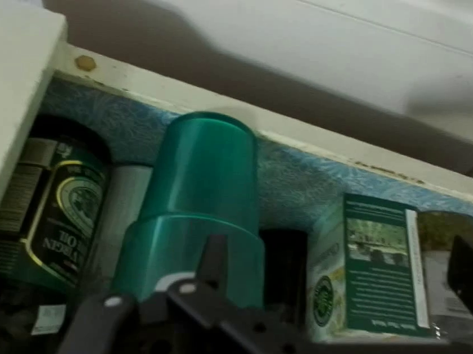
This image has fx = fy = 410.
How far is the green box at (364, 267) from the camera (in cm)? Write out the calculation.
Real span ~ 9.7 cm
Opposite edges: (307, 267), (422, 267)
Apparent span = 422 - 307 = 115 px
Distance = focal length * real span / apparent span = 410 * 9.7 / 115 = 34.6 cm
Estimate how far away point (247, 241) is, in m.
0.228
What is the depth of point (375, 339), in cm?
29.4
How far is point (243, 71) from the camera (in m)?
0.362
